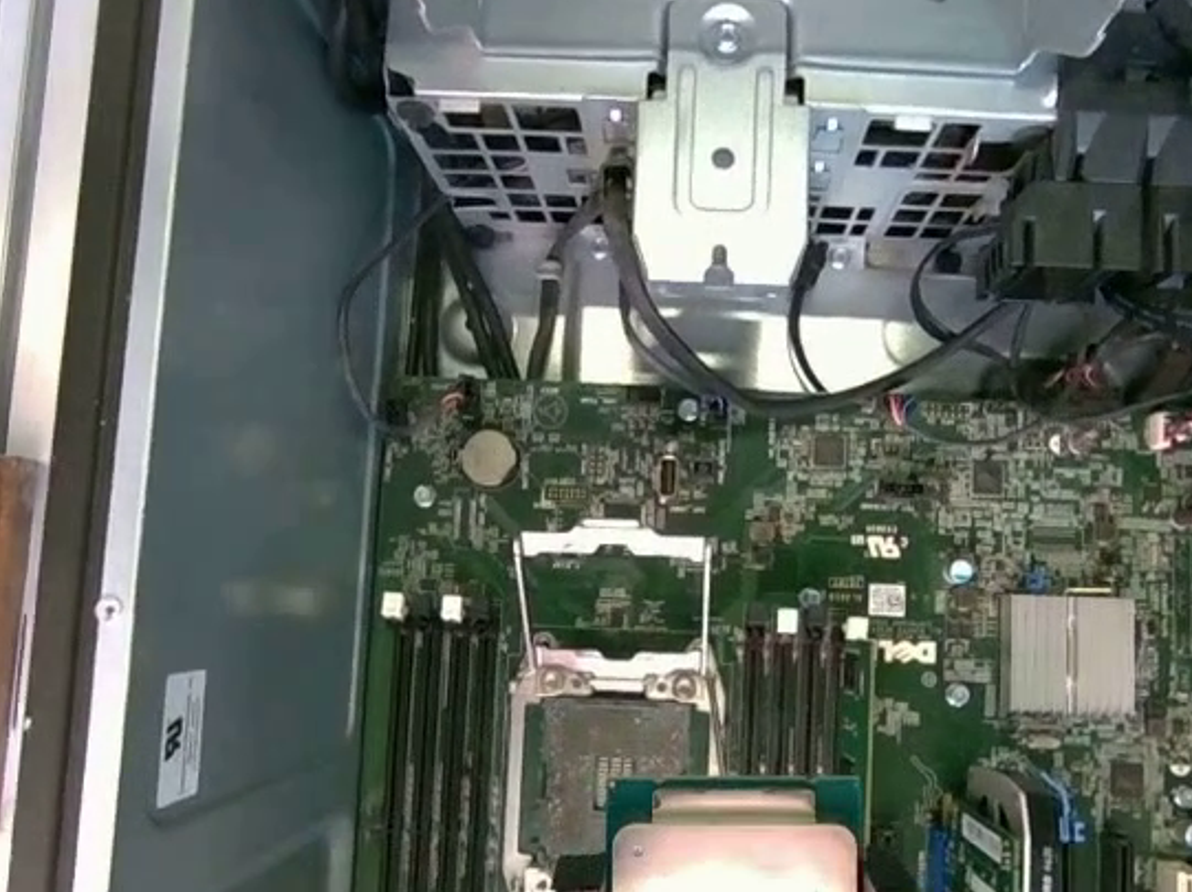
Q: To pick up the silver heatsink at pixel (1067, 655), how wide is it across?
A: Approx. 4.6cm.
